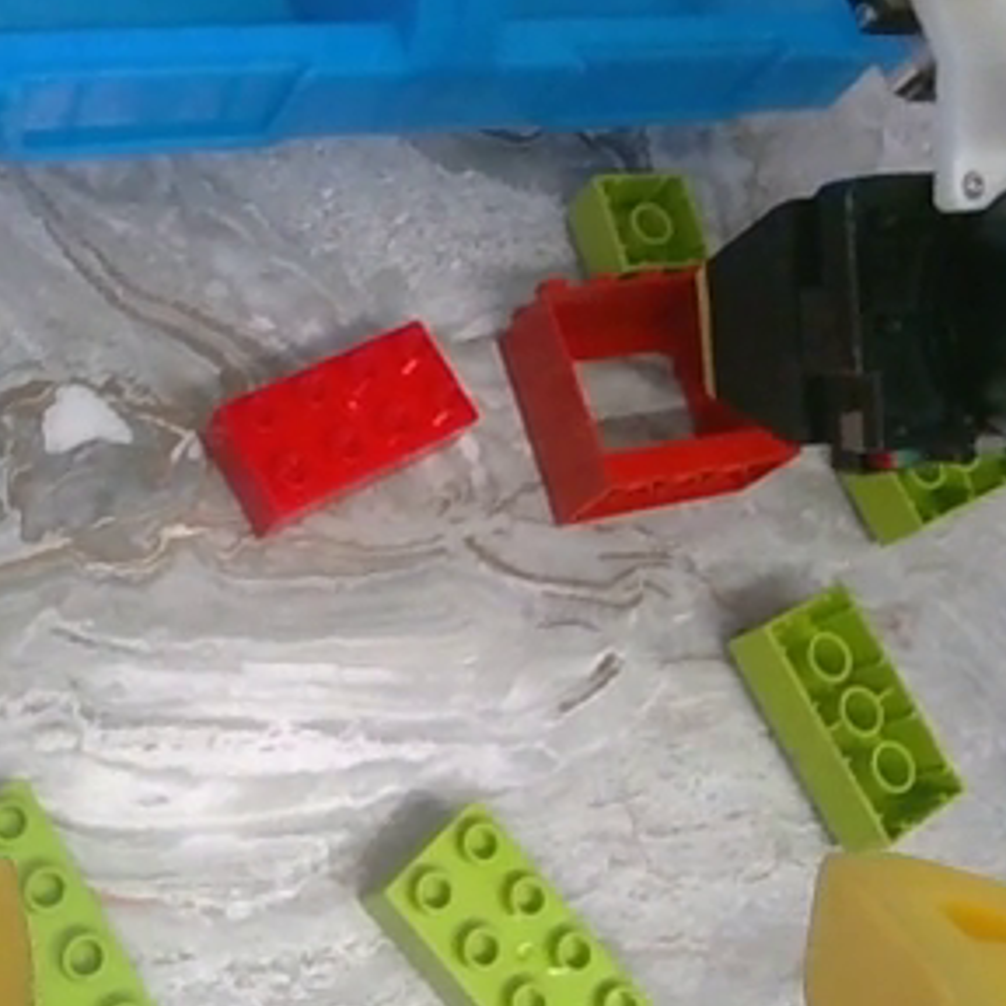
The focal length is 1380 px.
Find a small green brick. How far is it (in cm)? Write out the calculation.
Position in the image: (633, 221)
Endpoints: (571, 225), (700, 225)
Apparent span = 700 - 571 = 129 px
Physical span: about 3.9 cm
Distance from the camera = focal length * physical span / apparent span = 1380 * 3.9 / 129 = 41.7 cm
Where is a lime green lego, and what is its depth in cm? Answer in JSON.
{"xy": [539, 990], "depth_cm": 30.3}
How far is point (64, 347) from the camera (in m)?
0.35
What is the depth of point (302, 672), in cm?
33.6
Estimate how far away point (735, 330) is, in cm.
34.9
